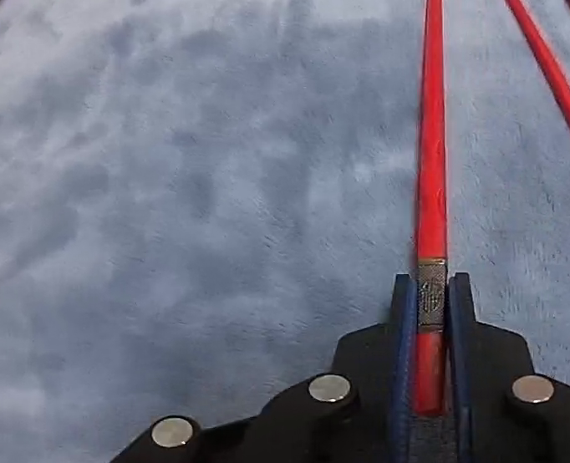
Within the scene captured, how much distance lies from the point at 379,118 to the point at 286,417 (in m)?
0.122

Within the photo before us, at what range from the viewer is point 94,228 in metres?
0.166

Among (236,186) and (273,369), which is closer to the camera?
(273,369)

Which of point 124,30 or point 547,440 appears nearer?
point 547,440

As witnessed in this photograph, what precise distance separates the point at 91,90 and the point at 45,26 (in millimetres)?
69

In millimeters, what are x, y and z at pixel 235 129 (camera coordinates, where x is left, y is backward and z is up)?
(18, -176, 34)

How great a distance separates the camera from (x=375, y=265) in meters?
0.148

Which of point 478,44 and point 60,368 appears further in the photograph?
point 478,44

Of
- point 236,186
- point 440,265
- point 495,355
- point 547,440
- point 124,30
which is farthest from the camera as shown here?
point 124,30

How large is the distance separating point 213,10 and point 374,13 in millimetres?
71

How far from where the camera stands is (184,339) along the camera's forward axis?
14.8 centimetres

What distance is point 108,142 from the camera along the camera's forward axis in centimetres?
18.2

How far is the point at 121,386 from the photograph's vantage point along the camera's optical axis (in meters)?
0.144

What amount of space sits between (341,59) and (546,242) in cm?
10.1

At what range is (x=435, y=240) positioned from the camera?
14.1cm

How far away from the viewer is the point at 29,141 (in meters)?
0.188

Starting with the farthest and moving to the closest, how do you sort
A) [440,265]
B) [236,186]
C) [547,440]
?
[236,186]
[440,265]
[547,440]

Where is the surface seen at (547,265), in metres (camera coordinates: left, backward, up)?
(-0.077, -0.139, -0.012)

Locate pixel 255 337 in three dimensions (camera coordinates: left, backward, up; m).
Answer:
(0.009, -0.145, -0.030)

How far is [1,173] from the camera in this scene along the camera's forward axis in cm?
18.3

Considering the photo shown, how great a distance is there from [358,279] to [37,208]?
0.384ft

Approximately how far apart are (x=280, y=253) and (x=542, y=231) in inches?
3.17

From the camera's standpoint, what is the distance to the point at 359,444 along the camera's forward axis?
0.237 ft
